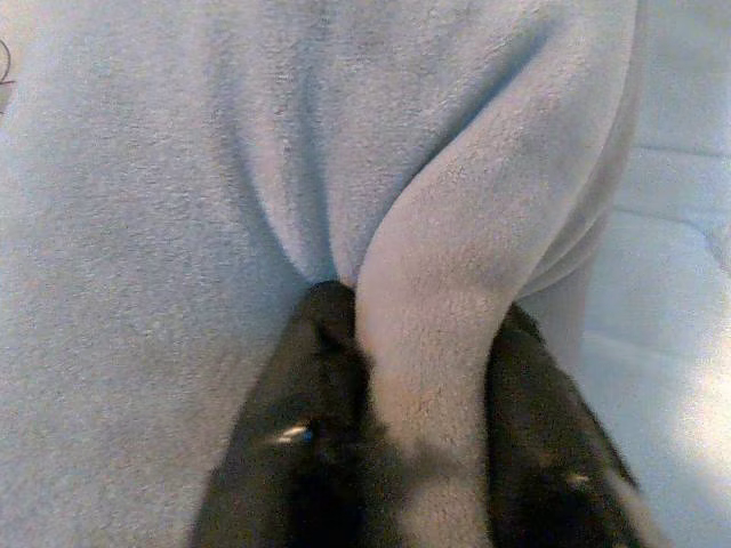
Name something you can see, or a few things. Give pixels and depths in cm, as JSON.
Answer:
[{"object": "fleece ridge", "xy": [440, 377], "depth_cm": 6.8}]

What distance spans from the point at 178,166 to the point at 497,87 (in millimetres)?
59

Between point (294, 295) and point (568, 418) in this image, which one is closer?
point (568, 418)

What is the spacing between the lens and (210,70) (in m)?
0.083

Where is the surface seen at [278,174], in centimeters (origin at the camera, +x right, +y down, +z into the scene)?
(-1.6, -1.8, 8.5)

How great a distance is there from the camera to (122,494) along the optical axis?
80 millimetres

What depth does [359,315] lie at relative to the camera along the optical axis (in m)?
0.079

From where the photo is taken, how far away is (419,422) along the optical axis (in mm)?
66

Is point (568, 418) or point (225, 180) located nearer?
point (568, 418)

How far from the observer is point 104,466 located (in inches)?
3.24

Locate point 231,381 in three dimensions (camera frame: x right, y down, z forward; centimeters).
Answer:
(-2.5, 2.1, 8.8)

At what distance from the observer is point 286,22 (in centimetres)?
7.6

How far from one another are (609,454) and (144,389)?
0.077 meters

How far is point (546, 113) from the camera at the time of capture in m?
0.076

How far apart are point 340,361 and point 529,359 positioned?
2.8cm

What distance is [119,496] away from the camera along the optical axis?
0.080 metres

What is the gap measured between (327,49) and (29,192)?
63mm
